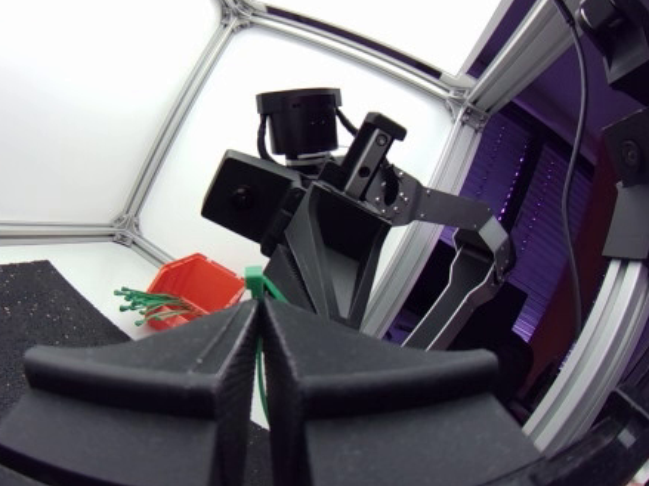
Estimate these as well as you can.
| range the surface at 170,42 to the surface at 401,217 | 75 centimetres. |
| range the surface at 3,206 to the surface at 377,353 | 75 centimetres. |
| range the surface at 223,303 to the surface at 473,182 | 234 centimetres. |
| closest between the surface at 377,353 and the surface at 3,206 | The surface at 377,353. |
| distant one of the surface at 170,42, the surface at 473,182 | The surface at 473,182. |
| depth at the surface at 223,303 | 73 centimetres. |
